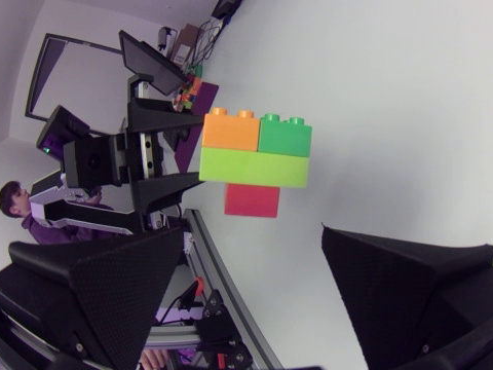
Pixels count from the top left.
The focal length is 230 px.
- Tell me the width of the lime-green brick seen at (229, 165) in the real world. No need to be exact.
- 2 cm, roughly.
